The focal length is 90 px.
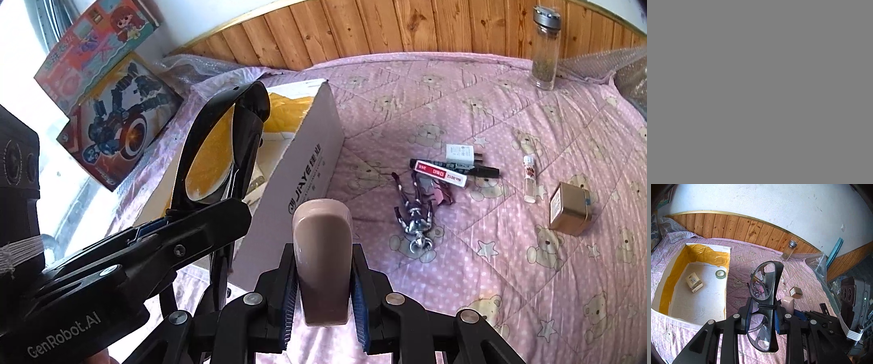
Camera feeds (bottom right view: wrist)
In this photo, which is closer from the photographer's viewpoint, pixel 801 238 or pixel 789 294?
pixel 789 294

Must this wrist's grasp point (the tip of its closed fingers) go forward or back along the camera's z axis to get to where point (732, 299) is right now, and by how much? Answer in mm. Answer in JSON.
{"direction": "forward", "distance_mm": 174}

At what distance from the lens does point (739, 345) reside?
0.645ft

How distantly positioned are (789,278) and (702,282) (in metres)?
0.497

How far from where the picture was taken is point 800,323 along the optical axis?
0.065 meters

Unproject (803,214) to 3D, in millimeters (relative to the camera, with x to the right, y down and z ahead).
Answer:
(339, -528, 493)

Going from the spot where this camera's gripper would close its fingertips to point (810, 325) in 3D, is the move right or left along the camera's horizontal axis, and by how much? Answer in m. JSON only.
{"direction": "right", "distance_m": 0.044}

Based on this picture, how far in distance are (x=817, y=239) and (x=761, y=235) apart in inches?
23.30

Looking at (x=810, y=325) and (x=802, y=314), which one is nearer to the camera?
(x=810, y=325)

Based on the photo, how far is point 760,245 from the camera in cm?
68.4

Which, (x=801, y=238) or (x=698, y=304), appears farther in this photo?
(x=801, y=238)

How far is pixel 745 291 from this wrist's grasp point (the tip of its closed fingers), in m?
0.232

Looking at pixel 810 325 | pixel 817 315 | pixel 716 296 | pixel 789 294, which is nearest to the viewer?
pixel 810 325

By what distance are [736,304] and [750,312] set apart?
0.755ft

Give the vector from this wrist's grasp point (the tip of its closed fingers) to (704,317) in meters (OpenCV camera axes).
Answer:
(-0.191, 0.096, 0.082)

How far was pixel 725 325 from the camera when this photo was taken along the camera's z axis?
0.204ft

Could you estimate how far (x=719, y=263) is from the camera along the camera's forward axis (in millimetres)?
368

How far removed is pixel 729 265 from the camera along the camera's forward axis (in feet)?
1.399

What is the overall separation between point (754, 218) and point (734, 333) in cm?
65.3

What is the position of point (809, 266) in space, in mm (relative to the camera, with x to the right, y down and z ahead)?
(512, -125, 819)

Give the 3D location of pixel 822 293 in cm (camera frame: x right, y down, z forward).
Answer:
(51.9, 13.6, 59.1)

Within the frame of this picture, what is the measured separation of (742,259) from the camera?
1.639 feet

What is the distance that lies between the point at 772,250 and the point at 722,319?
64.4 cm

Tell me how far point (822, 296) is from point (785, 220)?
0.684 meters

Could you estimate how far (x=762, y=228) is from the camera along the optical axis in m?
0.572

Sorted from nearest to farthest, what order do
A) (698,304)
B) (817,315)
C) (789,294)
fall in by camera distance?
(817,315) → (698,304) → (789,294)

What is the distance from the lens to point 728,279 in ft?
1.188
